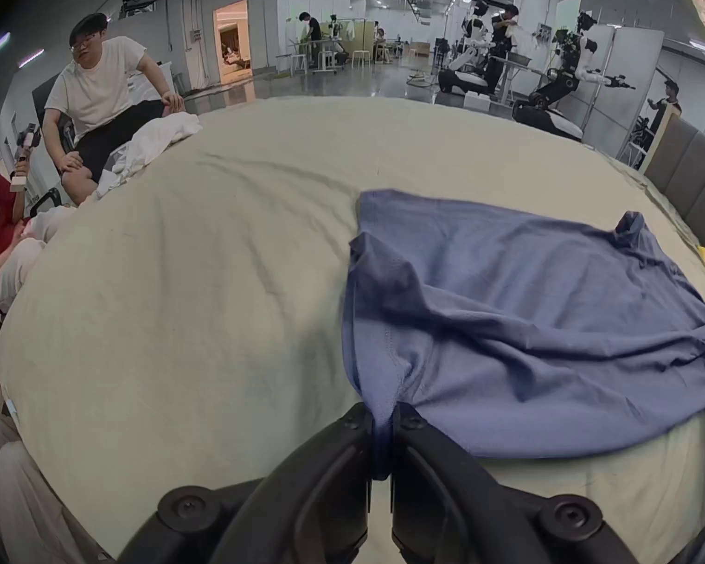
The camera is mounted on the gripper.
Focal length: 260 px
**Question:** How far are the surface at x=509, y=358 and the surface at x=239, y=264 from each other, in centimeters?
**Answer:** 28 centimeters

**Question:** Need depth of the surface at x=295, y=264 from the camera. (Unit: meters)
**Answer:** 0.27 meters

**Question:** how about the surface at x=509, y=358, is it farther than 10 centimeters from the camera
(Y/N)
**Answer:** Y

